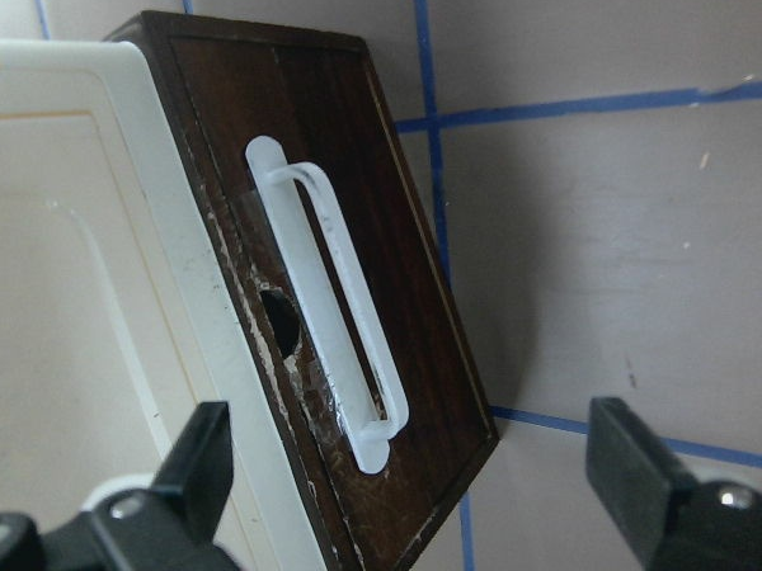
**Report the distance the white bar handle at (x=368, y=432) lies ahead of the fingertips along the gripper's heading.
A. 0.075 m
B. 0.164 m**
B.

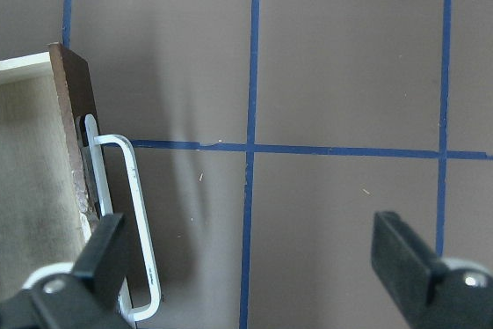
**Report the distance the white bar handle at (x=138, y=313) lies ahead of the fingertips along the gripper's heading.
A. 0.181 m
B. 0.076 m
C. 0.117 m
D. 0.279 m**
A.

